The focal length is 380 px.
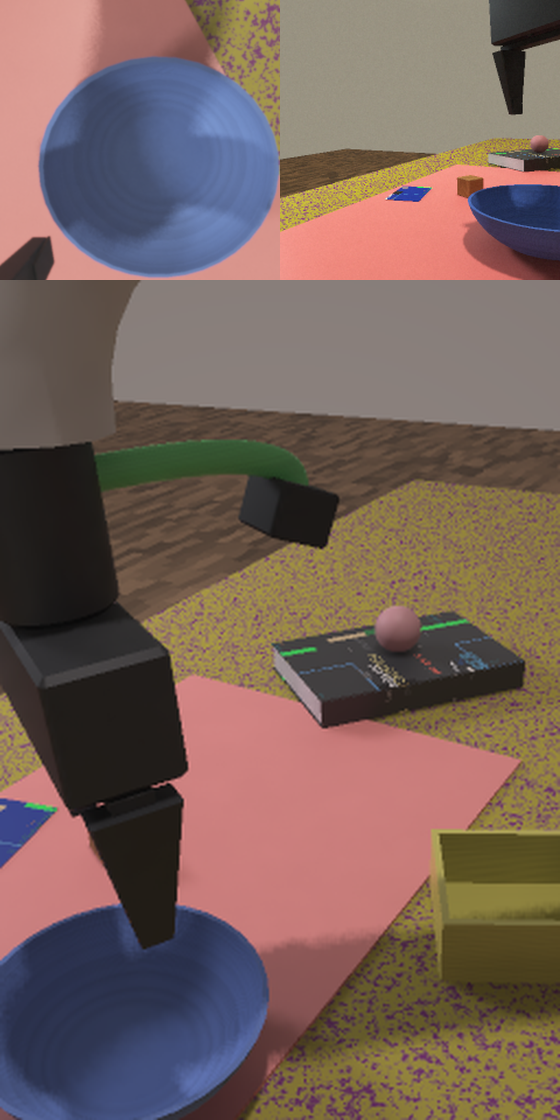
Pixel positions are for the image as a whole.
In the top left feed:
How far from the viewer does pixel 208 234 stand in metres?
0.273

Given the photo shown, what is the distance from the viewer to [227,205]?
0.889ft

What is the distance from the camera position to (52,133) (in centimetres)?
24.0

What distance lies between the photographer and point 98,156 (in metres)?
0.276

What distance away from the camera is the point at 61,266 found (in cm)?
31.6

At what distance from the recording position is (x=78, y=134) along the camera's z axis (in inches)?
10.23

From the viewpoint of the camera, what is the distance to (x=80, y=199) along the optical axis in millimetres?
272

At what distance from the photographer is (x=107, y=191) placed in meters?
0.283

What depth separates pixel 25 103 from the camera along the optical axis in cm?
27.5
